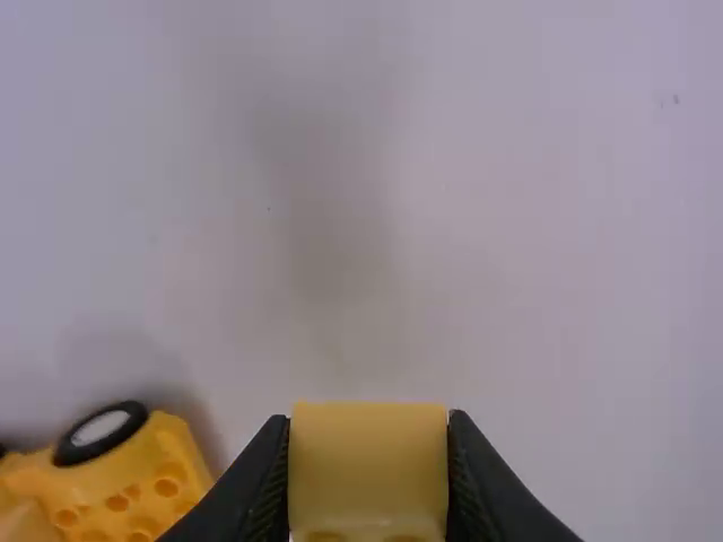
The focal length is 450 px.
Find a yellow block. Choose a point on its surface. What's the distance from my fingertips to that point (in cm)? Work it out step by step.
Where the fingertips would meet: pixel (366, 438), depth ≈ 9.5 cm
Yellow block: pixel (367, 463), depth ≈ 8.5 cm
Ahead = object depth − fingertip depth = 8.5 − 9.5 = -1.0 cm
Right of the fingertips ≈ 0.0 cm
Down from the fingertips ≈ 0.1 cm
Straight-line distance = √(ahead² + right² + down²) = √((-1.0)² + 0.0² + 0.1²) = 1.0 cm
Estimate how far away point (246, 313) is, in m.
0.15
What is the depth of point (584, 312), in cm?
16.5
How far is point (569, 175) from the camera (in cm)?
14.9
